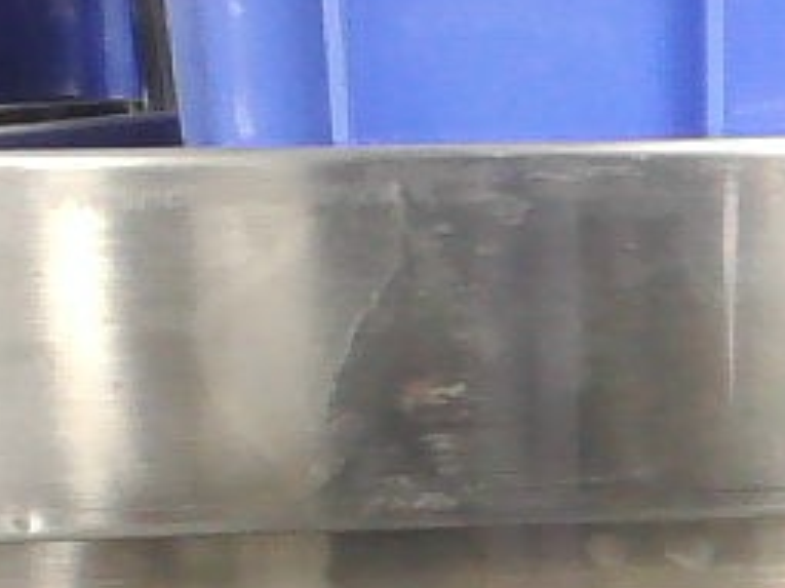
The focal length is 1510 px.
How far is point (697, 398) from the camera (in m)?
0.277
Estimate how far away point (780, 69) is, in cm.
27.6
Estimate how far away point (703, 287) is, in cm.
27.1
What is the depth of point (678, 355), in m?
0.274
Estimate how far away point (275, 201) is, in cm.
26.4
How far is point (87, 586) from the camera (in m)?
0.311
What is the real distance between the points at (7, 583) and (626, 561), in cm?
12.7
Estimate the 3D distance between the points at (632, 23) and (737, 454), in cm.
8.0
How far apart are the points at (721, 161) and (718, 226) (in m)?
0.011
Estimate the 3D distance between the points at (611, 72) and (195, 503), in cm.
10.9
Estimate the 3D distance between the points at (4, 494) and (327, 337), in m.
0.066
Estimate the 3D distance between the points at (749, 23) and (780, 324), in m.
0.055
